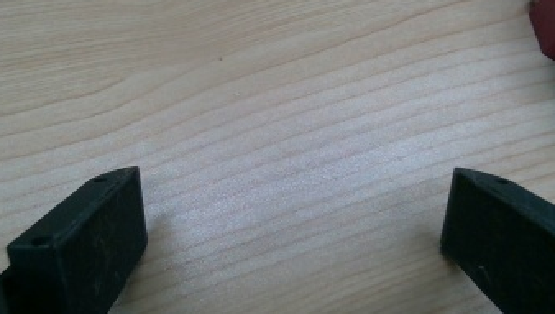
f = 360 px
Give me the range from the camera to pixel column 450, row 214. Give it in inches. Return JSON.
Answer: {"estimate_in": 3.5}
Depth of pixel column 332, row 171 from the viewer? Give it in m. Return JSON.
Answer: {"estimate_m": 0.112}
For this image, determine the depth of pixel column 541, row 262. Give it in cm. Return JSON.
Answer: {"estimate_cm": 6.2}
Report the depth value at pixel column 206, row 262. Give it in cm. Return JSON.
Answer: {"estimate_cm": 9.7}
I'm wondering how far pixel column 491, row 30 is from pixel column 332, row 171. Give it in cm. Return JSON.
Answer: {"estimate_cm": 9.3}
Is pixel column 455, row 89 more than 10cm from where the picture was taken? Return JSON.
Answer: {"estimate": true}
